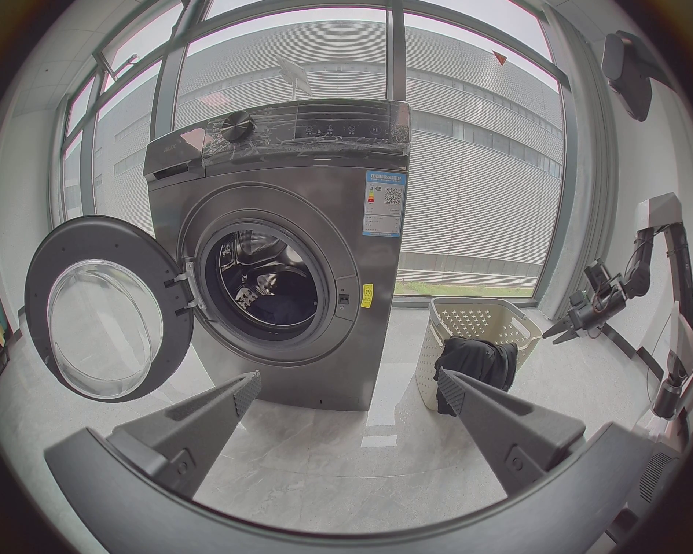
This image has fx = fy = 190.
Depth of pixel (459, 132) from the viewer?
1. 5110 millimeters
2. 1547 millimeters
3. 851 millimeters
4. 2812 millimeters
3.
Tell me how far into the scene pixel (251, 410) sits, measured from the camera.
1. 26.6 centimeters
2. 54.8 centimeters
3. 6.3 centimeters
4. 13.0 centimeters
2.
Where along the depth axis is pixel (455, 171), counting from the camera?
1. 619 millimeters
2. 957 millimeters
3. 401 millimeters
2.
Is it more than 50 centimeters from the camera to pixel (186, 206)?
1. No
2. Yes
1.
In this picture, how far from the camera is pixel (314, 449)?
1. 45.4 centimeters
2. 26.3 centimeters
1.
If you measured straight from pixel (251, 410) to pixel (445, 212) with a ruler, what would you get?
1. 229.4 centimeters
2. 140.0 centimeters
2.
